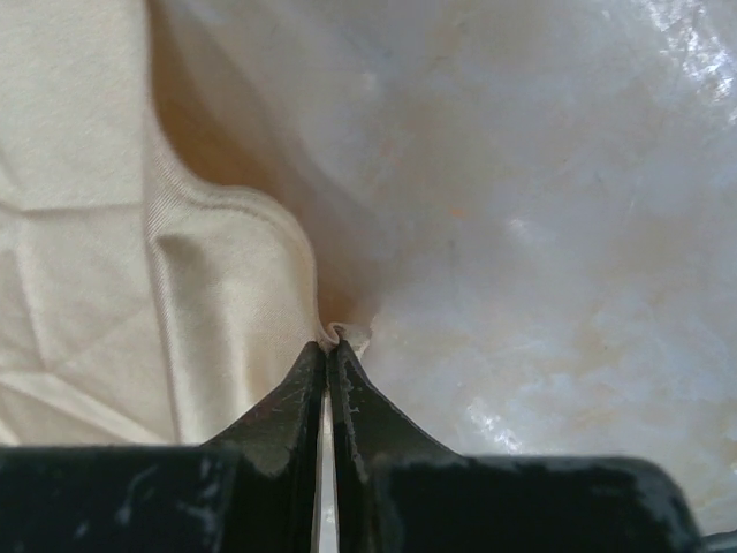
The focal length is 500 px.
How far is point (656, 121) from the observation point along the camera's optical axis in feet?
0.382

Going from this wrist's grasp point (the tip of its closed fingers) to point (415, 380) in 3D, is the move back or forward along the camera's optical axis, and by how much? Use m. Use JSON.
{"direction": "forward", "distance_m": 0.024}

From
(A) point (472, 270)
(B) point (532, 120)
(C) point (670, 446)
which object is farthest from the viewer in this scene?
(C) point (670, 446)

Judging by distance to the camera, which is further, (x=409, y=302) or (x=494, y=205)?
(x=409, y=302)

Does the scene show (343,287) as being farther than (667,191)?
Yes

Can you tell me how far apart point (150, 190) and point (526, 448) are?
15.5 cm

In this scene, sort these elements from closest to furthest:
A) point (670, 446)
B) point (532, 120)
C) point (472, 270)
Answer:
point (532, 120), point (472, 270), point (670, 446)

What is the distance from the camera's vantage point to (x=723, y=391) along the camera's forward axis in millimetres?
151

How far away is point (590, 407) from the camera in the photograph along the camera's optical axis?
164 mm

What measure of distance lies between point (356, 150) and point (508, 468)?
0.363ft

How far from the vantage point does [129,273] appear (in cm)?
17.2

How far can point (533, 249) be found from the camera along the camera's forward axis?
0.139 m

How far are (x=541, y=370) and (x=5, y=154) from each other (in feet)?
0.616

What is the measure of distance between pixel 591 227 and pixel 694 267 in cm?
2.9

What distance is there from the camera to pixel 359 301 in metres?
0.159

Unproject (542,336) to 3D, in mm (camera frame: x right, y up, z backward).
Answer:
(53, -18, -153)

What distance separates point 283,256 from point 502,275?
66 mm

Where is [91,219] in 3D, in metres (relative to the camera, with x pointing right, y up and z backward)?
(-0.095, 0.019, -0.164)

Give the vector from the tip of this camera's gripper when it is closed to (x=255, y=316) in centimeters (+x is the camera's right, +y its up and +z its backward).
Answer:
(-2.7, 0.8, -2.2)

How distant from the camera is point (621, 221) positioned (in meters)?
0.130

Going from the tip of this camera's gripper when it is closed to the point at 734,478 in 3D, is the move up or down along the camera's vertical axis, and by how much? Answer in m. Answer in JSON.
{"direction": "down", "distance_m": 0.045}

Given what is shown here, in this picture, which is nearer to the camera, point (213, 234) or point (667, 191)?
point (667, 191)

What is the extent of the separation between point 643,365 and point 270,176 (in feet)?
0.406

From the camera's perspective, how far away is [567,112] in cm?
11.9

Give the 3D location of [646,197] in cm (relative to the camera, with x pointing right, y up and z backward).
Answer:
(6.8, 1.9, -12.6)

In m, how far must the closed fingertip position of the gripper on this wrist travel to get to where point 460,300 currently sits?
0.042

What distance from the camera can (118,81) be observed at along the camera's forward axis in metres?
0.135
